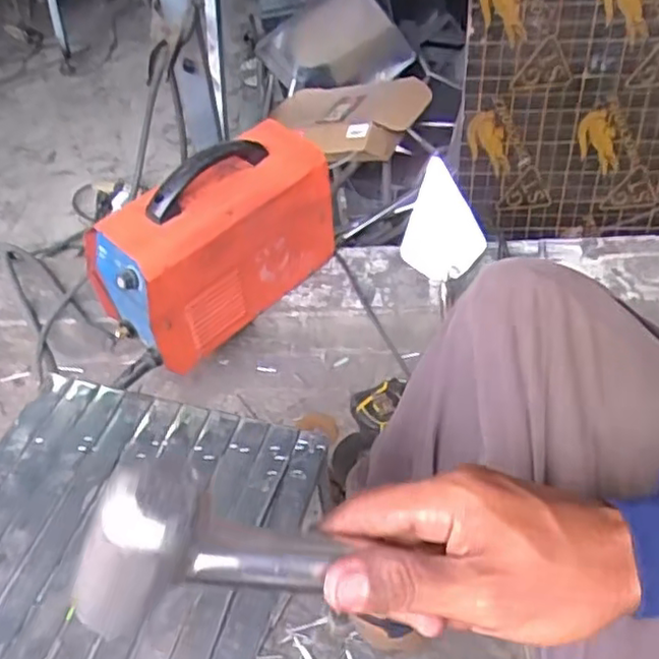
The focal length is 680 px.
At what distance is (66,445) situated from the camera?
534 millimetres

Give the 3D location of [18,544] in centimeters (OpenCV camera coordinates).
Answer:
(-22.0, 15.2, 47.9)

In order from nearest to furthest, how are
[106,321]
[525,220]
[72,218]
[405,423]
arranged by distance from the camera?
[405,423] < [106,321] < [525,220] < [72,218]

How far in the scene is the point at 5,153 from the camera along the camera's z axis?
1991 millimetres

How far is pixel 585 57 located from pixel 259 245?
556mm

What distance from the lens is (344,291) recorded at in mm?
1033

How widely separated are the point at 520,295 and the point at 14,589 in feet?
1.31

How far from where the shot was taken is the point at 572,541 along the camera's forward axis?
27.3 centimetres

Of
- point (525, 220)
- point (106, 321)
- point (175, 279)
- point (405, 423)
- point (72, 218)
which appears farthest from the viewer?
point (72, 218)

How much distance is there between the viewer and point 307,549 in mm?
285

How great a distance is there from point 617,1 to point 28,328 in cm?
98.2

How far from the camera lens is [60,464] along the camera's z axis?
523mm

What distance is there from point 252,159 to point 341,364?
347 mm

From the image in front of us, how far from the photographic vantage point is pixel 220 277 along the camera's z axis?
897mm

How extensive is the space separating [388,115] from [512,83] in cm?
65.3

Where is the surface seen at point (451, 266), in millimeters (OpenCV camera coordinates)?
(187, -96, 1042)

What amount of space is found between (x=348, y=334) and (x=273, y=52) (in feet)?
3.03

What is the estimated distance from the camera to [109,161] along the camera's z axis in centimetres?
192.2

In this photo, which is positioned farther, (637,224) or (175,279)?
(637,224)

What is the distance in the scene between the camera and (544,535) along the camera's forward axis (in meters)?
0.27

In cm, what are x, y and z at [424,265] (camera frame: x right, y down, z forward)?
(14.5, -9.7, 103.4)

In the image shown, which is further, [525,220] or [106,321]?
[525,220]

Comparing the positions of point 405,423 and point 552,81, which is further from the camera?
point 552,81
